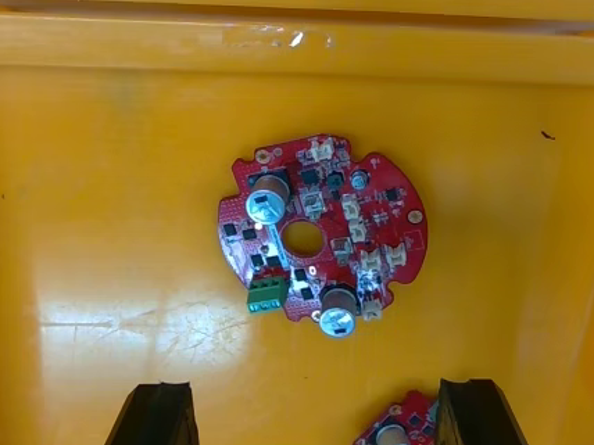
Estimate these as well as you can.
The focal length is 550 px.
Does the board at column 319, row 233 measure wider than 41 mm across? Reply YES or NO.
YES
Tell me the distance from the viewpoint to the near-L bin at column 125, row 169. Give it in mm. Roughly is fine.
232 mm
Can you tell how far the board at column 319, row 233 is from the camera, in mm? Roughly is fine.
244 mm
